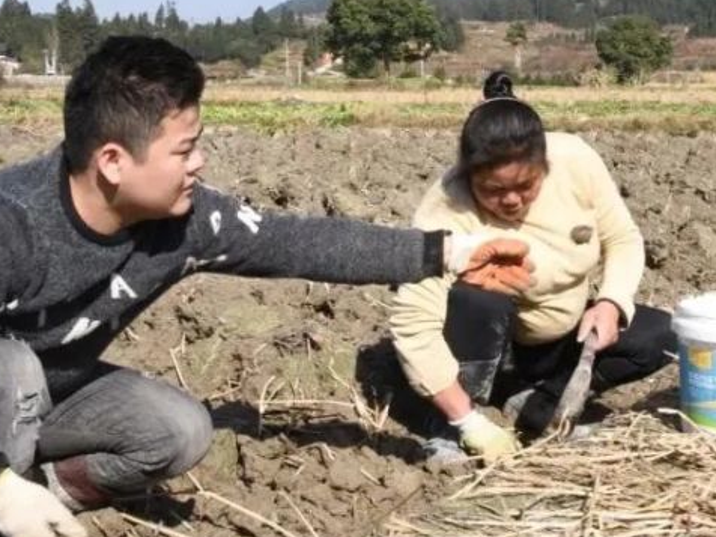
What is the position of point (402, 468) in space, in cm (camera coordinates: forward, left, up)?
(362, -13, -58)

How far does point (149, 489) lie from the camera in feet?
10.3

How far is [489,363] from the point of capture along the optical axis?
151 inches

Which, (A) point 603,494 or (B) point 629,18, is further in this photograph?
(B) point 629,18

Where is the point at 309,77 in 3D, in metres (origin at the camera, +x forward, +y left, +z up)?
(64.78, 2.53, 9.98)

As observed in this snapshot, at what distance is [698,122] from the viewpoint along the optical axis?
1792cm

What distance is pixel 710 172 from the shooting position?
29.9 feet

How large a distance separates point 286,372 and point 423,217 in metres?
0.84

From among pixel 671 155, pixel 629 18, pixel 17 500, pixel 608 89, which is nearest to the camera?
pixel 17 500

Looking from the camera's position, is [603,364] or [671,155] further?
[671,155]

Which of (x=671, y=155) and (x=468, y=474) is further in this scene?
(x=671, y=155)

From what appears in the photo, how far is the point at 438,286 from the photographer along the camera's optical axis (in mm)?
3528

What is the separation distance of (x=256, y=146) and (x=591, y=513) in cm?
727

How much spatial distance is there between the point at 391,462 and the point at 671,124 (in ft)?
50.4

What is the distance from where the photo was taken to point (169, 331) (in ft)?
14.6

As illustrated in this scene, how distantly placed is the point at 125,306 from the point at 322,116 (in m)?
18.4

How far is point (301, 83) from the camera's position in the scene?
5008 cm

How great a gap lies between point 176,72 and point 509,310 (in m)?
1.51

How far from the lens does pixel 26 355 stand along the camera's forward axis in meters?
2.72

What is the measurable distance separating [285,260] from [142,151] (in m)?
0.62

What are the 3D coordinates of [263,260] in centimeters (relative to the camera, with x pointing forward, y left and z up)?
(312, 23, 2)

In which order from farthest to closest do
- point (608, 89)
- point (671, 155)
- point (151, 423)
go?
point (608, 89)
point (671, 155)
point (151, 423)

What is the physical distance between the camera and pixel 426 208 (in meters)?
3.66
